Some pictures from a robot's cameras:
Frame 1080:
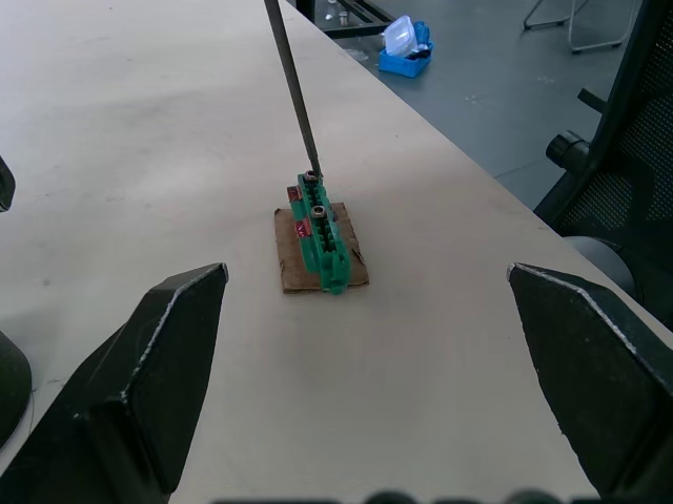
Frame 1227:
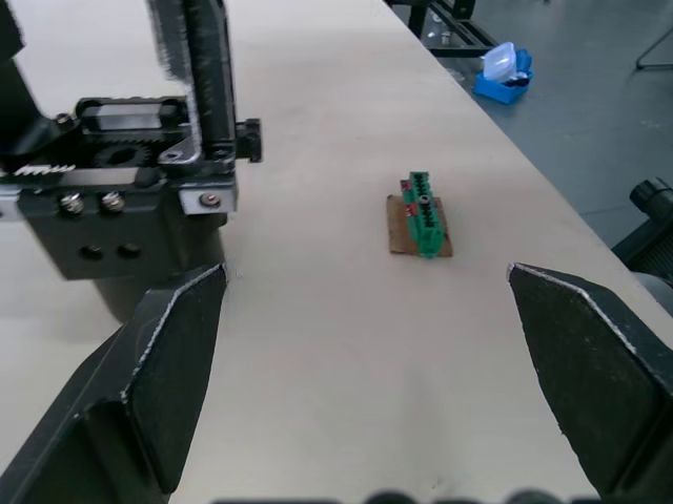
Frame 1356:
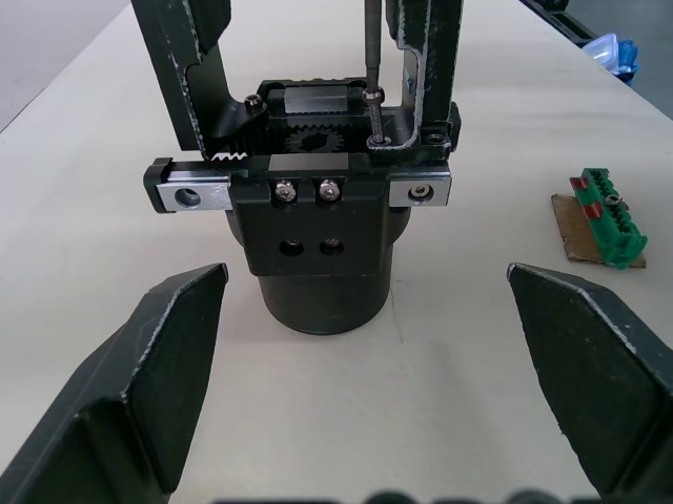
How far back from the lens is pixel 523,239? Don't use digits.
One hundred seventy millimetres

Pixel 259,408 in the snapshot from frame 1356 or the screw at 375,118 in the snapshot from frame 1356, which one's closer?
The screw at 375,118 in the snapshot from frame 1356

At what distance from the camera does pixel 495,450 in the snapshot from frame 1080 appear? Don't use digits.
One hundred two millimetres

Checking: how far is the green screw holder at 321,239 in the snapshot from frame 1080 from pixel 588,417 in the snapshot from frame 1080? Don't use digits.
Eighty-six millimetres

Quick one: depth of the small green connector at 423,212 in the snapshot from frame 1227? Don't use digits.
One hundred eighty-five millimetres

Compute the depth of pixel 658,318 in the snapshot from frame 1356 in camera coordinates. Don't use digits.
One hundred forty millimetres

